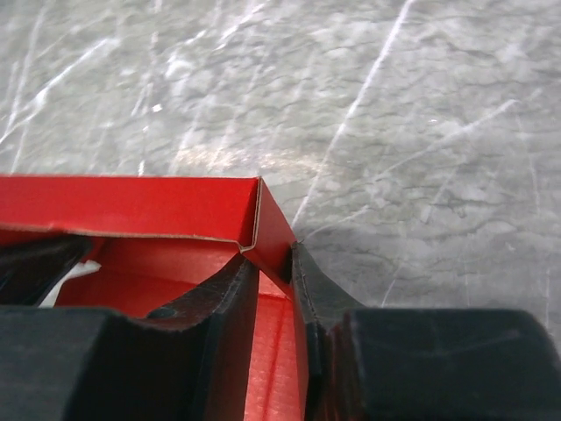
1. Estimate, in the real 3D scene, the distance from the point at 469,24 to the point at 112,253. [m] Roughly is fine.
0.26 m
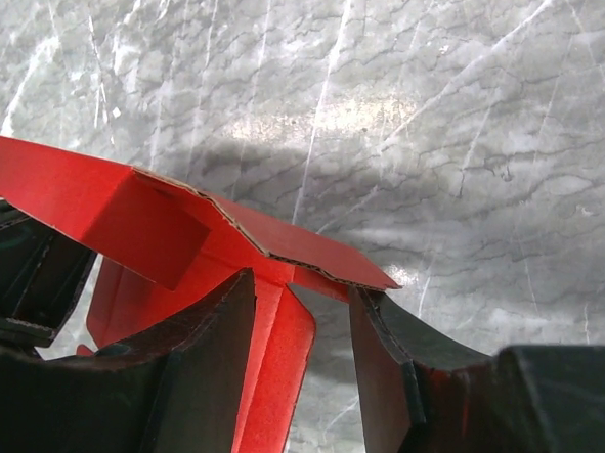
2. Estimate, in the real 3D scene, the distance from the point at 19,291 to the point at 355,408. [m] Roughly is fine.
0.18 m
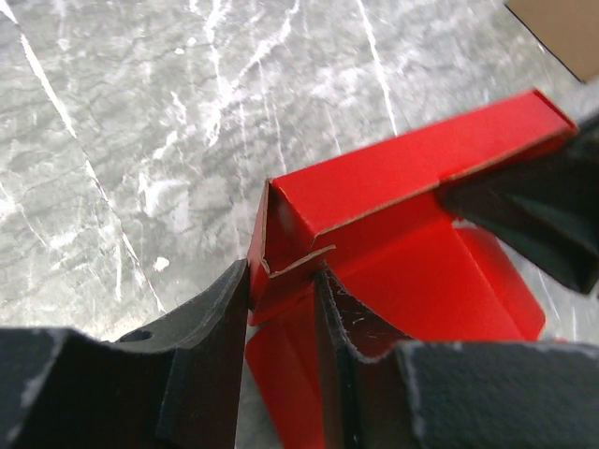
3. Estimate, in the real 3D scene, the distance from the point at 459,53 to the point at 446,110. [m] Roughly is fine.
0.06 m
